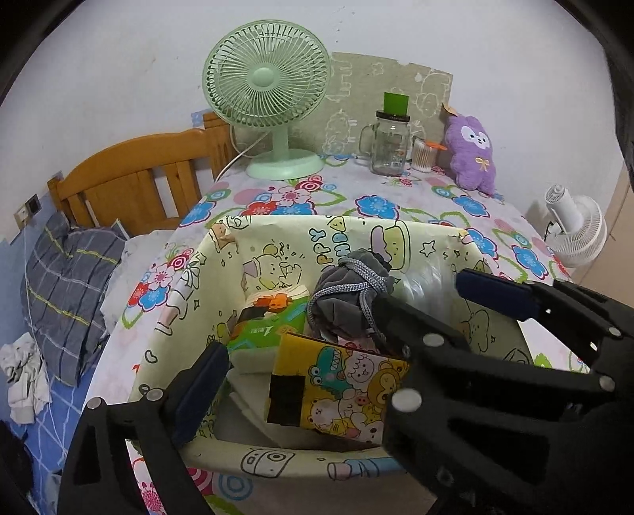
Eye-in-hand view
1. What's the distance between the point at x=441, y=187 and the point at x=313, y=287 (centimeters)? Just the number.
43.2
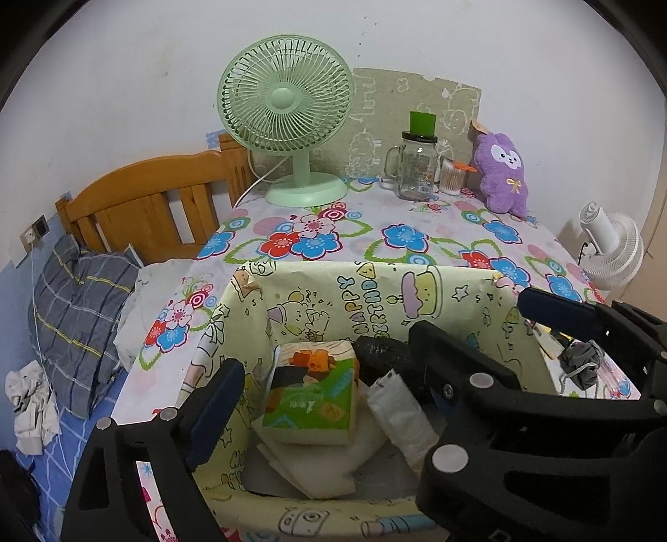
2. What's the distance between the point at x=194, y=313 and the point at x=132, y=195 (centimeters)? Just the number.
64.4
